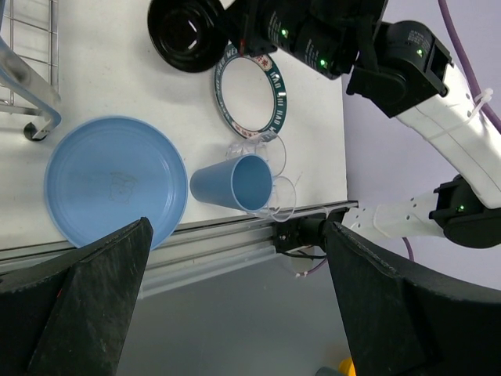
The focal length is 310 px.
Is 10 cm forward too far, in the sense that the gripper's fingertips would go past the blue plate at (115, 172)? Return JSON.
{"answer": false}
Measured against the dish rack at (28, 23), does the blue plate at (115, 172) sit left or right in the frame? Return JSON.
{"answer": "right"}
Which direction on screen, down or up, brings the dish rack at (28, 23) to the blue plate at (115, 172)? Return JSON.
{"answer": "down"}
